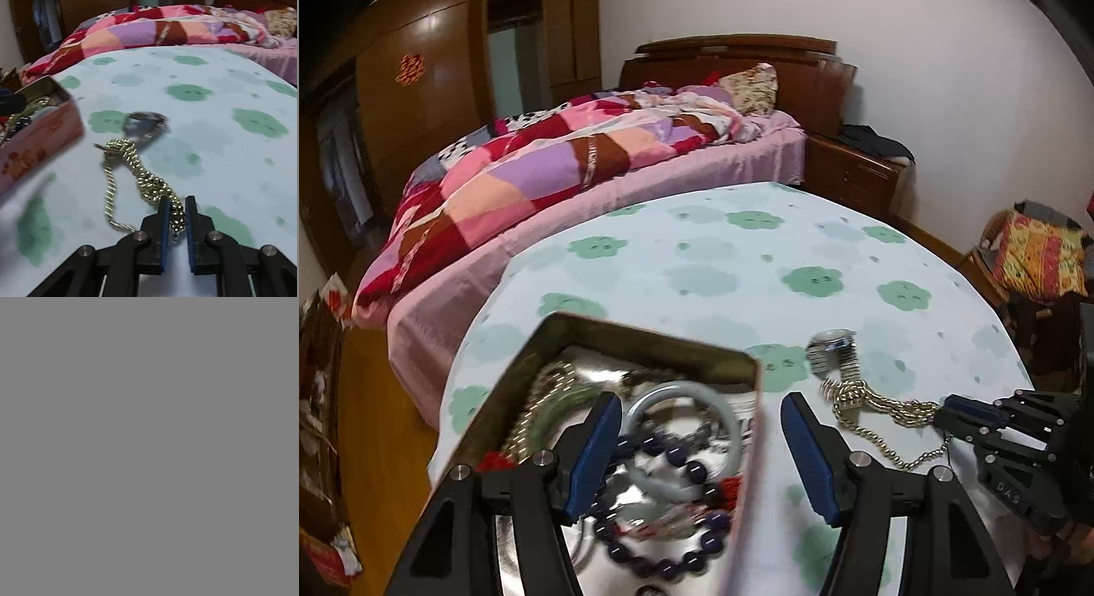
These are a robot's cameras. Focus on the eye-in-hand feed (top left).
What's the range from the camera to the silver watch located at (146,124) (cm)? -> Approximately 18.8 cm
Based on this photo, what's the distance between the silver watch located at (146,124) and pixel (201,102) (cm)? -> Approximately 8.5 cm
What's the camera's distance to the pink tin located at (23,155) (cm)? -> Approximately 16.4 cm
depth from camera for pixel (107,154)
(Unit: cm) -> Approximately 17.4 cm
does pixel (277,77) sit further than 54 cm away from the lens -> No
